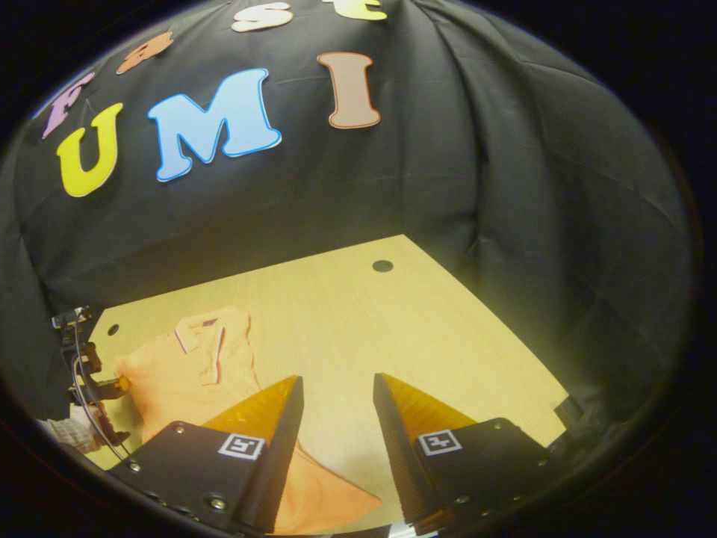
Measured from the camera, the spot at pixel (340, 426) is 26.8 cm away.
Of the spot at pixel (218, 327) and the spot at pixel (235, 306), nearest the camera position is the spot at pixel (218, 327).
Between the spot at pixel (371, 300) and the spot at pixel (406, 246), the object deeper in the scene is the spot at pixel (406, 246).
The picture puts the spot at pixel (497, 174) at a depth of 52.2 cm.
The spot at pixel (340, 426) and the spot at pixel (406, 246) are 57.8 cm apart.
